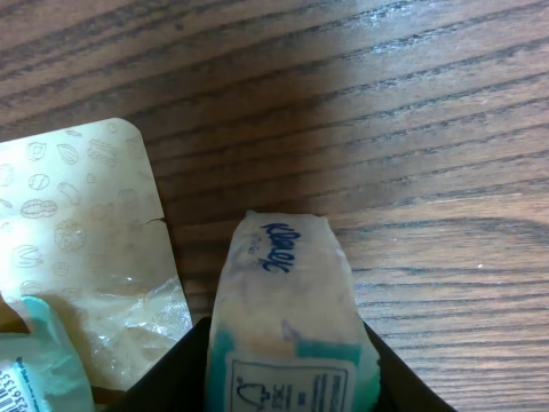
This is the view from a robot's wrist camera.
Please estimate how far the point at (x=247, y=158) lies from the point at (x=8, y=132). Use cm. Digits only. 6
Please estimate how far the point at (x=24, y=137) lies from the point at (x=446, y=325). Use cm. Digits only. 13
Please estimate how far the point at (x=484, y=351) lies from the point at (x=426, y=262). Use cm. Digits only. 4
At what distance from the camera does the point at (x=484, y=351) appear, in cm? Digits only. 11
